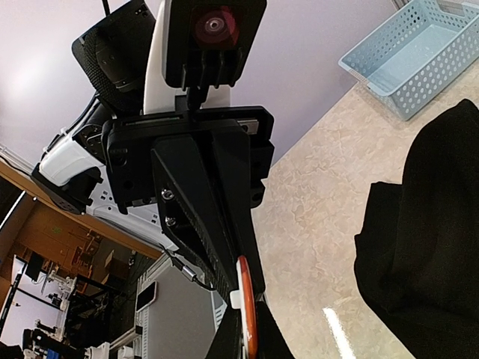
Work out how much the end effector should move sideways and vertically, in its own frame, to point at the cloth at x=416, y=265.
right 19.6 cm, then down 9.6 cm
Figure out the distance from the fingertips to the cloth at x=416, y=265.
24.1 cm
